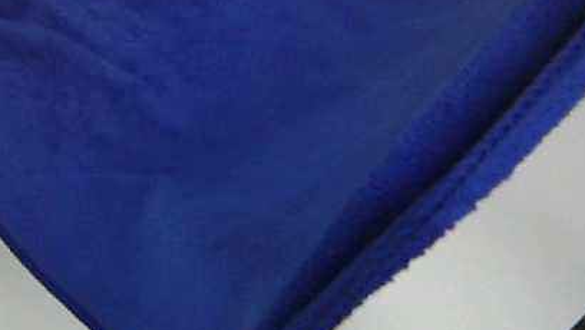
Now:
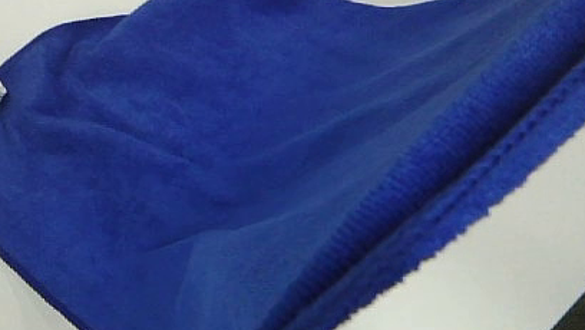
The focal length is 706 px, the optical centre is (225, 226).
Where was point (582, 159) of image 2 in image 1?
out of view
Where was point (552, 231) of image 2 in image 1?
out of view
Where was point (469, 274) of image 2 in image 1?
[499, 256]
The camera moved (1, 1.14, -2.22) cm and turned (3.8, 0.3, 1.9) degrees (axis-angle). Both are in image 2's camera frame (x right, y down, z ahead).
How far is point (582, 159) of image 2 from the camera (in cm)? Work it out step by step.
In image 1: out of view, so can't triangulate
Depth ~ 50.2 cm
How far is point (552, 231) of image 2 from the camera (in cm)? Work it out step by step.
In image 1: out of view, so can't triangulate
Depth ~ 48.7 cm
